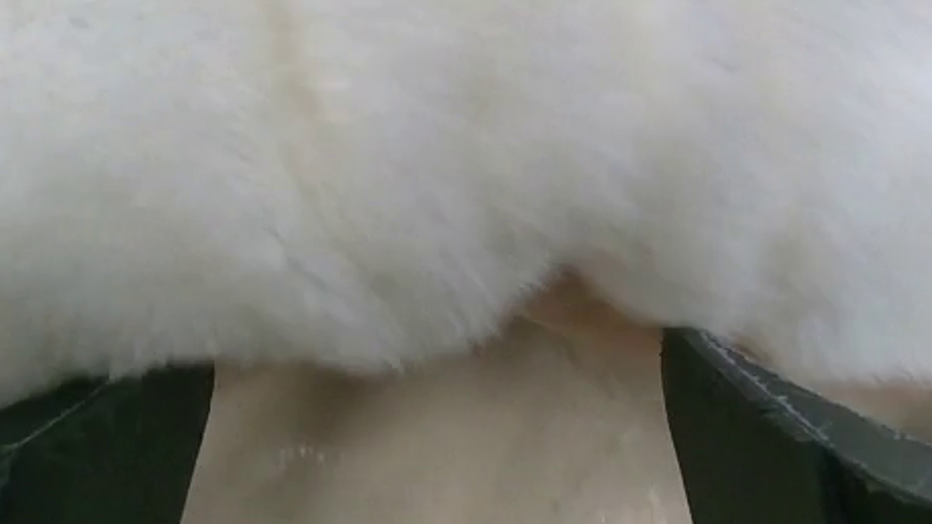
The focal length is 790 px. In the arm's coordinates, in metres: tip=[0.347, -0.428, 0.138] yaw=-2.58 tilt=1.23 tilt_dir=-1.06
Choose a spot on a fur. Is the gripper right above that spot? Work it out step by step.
Fur: pixel (427, 25)
Spot straight below the gripper: (434, 343)
Error right in the image ≈ -0.008 m
Error up in the image ≈ 0.027 m
Image right, in the arm's axes = (cos(yaw), sin(yaw)) = (cos(-2.58), sin(-2.58)) = (-0.846, -0.533)
Image up, in the arm's axes = (-sin(yaw), cos(yaw)) = (0.533, -0.846)
Move = error right * image right + error up * image up = -0.008 * (-0.846, -0.533) + 0.027 * (0.533, -0.846) = (0.021, -0.019) m
Target = tip + move = (0.347, -0.428) + (0.021, -0.019) = (0.368, -0.447) m
Distance to move = sqrt(0.021^2 + (-0.019)^2) = 0.028 m
Lined up (within 0.02 m)? 0.028 >= 0.02, so no
